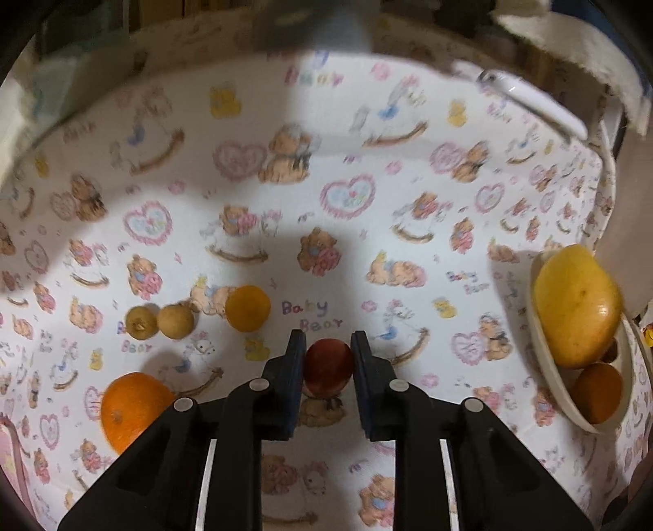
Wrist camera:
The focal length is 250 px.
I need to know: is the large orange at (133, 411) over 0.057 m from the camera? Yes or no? yes
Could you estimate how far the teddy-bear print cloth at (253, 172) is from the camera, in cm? 12.5 cm
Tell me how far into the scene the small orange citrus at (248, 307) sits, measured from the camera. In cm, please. 13.8 cm
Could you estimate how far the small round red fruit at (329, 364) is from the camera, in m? 0.102 m
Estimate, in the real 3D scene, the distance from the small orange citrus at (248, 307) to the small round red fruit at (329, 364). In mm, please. 61 mm
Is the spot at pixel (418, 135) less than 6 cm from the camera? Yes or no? no
